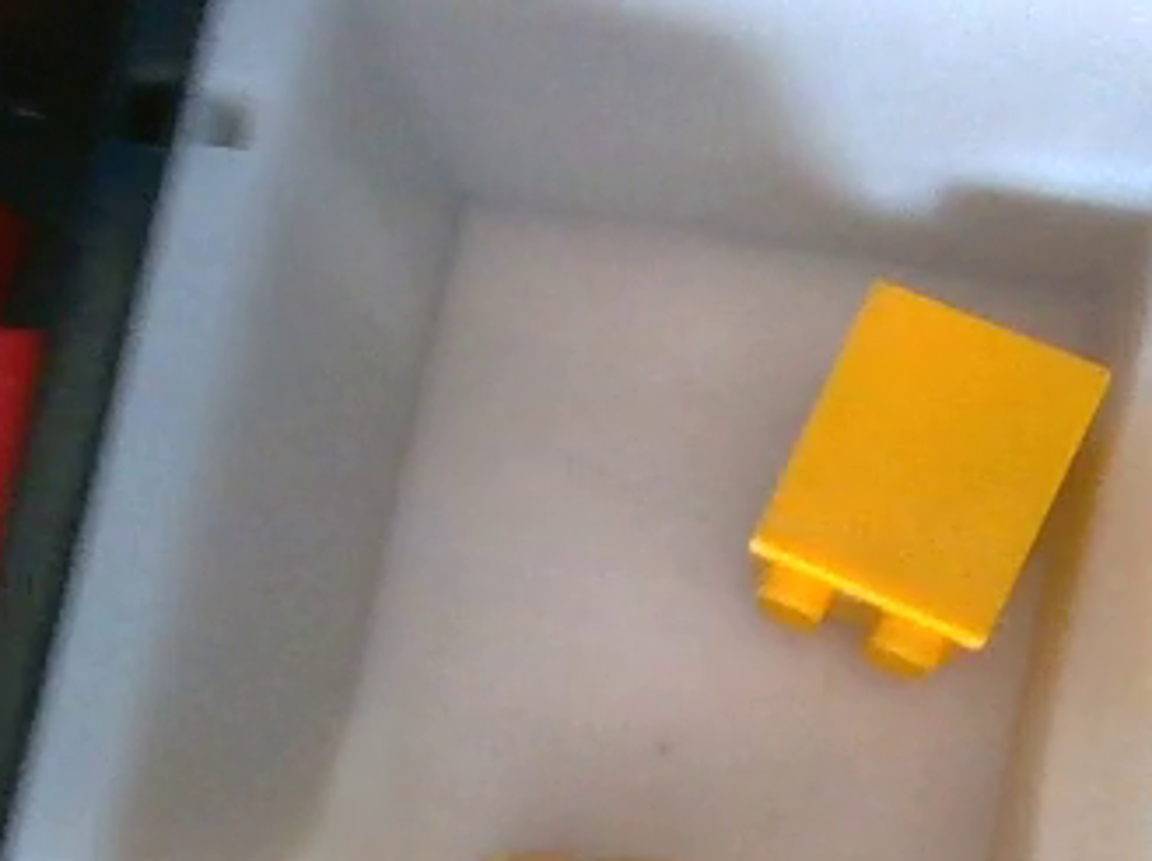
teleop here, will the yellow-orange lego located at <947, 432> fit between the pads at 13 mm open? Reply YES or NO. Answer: NO.
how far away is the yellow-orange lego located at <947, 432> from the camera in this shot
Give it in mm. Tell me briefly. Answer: It's about 173 mm away.
